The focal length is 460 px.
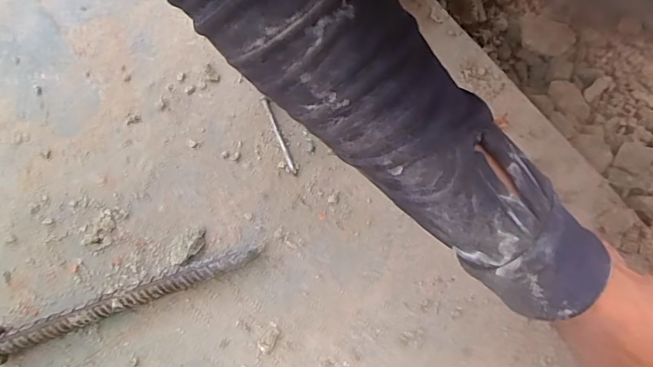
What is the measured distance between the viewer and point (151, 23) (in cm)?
41.2

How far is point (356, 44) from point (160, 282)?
22.8 cm

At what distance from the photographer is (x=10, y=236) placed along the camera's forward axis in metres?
0.346

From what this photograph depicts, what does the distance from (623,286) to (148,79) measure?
1.204 ft

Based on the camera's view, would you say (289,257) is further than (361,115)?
Yes

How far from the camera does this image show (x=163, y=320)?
33.7cm

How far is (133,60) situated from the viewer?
1.317 ft

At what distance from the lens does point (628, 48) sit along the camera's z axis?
47.3cm

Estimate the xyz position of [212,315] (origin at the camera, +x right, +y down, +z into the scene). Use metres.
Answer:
(-0.085, 0.099, 0.340)

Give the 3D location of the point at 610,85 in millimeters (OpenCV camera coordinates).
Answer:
(268, -93, 450)

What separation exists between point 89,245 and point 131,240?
3.2 cm

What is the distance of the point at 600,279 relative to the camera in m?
0.206

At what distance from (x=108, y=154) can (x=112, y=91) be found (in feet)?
0.193

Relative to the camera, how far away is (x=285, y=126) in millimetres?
387

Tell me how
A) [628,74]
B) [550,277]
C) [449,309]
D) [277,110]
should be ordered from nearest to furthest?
[550,277] → [449,309] → [277,110] → [628,74]

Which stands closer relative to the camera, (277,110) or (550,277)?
(550,277)

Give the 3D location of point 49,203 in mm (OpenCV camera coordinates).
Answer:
(-220, 16, 358)

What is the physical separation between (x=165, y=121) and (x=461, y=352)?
0.975 ft

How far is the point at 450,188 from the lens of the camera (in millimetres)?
203

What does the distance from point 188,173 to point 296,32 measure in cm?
21.9

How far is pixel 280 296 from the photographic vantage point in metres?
0.345

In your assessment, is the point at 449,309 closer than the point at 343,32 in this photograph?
No

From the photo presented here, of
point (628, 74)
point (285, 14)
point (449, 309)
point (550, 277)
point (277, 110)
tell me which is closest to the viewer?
point (285, 14)
